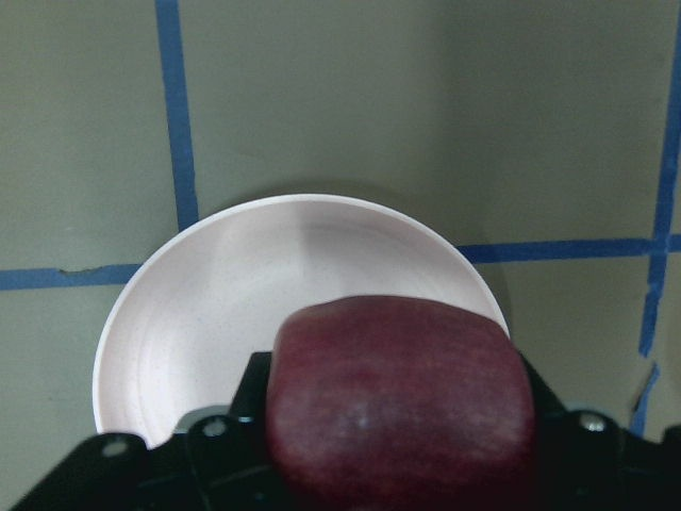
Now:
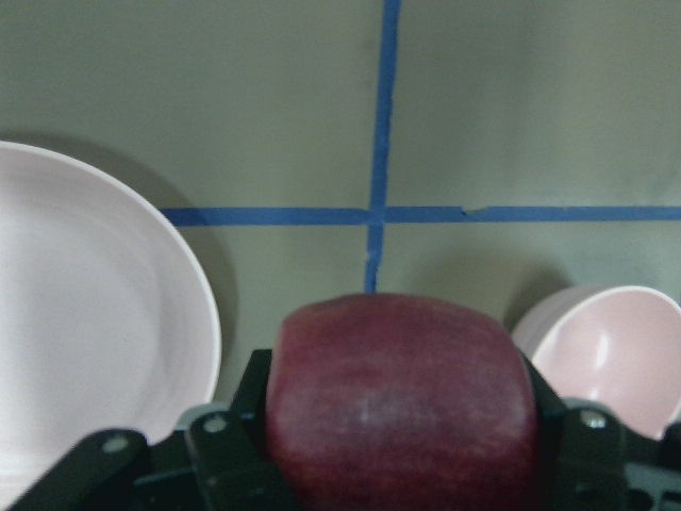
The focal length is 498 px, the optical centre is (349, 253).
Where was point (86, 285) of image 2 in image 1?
hidden
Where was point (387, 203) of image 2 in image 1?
[672, 231]
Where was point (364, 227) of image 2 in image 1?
[646, 257]
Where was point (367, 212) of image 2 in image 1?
[650, 241]
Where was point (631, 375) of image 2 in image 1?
out of view
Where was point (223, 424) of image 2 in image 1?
on the gripper
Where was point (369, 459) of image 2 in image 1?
moved
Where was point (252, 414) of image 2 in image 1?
on the gripper
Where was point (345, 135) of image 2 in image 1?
[631, 161]
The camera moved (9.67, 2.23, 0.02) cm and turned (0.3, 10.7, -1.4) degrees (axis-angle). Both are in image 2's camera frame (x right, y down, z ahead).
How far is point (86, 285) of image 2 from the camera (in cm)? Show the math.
Same point in image 1: hidden, so can't triangulate
Depth ≈ 24.7 cm
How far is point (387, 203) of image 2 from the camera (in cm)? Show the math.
Same point in image 1: (672, 231)
Lens distortion: small
Without the rotation = (672, 231) rotated by (-0.3, -10.7, 1.4) degrees = (553, 242)
Disparity in x = 553 - 387 = 166 px
Pixels from centre = 553 - 349 = 204 px
Depth = (focal length · move right - pixels from centre · move ahead) / disparity = (498 · 9.67 - 204 · 0.02) / 166 = (4815.66 - 4.08) / 166 = 4811.58 / 166 = 29.0 cm
